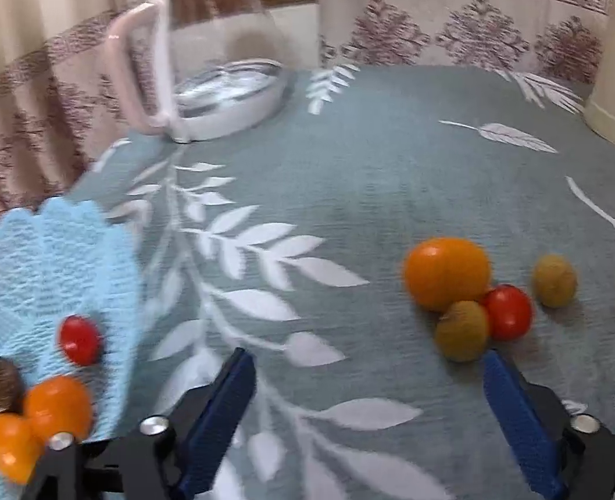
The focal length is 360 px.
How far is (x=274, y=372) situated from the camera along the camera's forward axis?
0.542ft

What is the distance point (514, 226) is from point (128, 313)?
0.230 meters

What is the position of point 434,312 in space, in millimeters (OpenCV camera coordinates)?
(65, 32, 174)

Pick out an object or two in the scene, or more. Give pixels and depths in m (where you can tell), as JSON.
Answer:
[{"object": "pink handle", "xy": [120, 70], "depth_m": 0.261}, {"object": "light blue lattice basket", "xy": [22, 274]}, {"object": "dark chestnut", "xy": [2, 386]}, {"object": "cherry tomato", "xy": [78, 339], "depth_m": 0.164}]

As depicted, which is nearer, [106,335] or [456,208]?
[106,335]

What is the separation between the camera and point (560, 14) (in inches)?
14.77

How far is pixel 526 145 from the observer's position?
0.874ft

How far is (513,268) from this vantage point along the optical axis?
183 millimetres

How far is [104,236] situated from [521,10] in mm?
568

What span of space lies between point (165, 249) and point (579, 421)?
24.5 centimetres

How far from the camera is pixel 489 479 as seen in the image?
11.0 centimetres

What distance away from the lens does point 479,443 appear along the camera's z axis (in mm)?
123

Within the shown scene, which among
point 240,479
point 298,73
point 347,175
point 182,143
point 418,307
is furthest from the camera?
point 298,73

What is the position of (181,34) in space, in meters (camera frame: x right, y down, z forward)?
(-0.131, -0.208, 0.289)

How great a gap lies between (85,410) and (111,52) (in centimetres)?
27.8

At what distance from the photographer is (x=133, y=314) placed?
0.148 metres

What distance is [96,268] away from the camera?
0.197 metres

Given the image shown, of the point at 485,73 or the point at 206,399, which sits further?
the point at 485,73
